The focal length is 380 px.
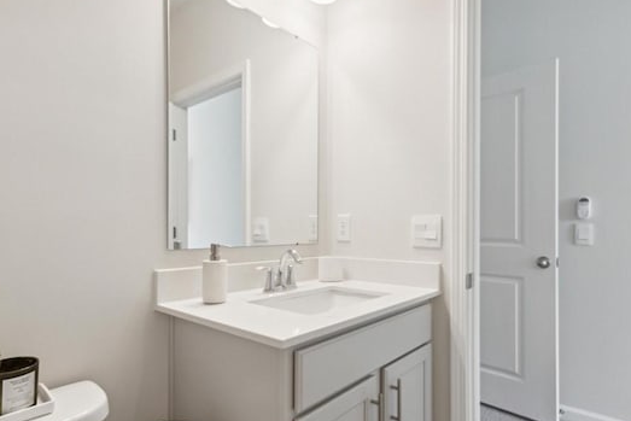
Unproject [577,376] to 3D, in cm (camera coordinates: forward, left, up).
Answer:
(199, -142, -90)

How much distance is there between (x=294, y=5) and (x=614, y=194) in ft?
5.89

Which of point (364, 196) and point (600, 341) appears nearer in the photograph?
point (364, 196)

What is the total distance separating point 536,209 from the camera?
6.46ft

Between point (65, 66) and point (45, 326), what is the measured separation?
0.66 m

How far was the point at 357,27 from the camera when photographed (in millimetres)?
1649

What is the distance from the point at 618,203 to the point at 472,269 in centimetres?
113

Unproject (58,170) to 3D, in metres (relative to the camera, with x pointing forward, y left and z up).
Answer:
(0.99, 0.64, 0.10)

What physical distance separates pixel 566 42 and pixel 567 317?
1.51 metres

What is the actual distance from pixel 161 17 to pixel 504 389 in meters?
2.34

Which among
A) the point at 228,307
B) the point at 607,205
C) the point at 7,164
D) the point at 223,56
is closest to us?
the point at 7,164

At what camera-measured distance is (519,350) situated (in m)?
2.00

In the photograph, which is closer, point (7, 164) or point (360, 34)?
point (7, 164)

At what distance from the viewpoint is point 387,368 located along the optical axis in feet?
3.62

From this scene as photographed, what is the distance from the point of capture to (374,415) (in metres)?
1.05

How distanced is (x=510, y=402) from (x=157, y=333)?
189 cm

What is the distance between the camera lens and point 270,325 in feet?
3.02

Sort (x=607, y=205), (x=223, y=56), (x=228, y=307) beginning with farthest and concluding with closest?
(x=607, y=205), (x=223, y=56), (x=228, y=307)

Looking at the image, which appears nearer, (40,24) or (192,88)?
(40,24)

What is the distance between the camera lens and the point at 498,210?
6.96 feet

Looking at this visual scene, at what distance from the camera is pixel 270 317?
99 cm

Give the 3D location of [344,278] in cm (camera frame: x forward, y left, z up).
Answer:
(160, -12, -29)

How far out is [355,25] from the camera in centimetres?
166
